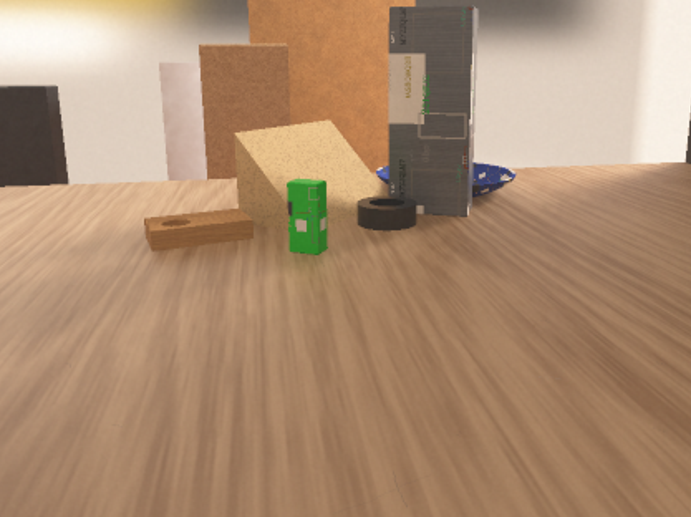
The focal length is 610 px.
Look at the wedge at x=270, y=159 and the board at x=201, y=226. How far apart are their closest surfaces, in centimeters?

0.9

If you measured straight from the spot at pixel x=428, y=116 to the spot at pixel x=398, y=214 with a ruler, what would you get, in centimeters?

10.0

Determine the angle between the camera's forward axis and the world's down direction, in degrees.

72

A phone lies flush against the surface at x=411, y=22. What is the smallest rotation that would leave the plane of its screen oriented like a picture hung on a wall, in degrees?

0

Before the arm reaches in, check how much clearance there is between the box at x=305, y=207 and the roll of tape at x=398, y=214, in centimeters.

6.7

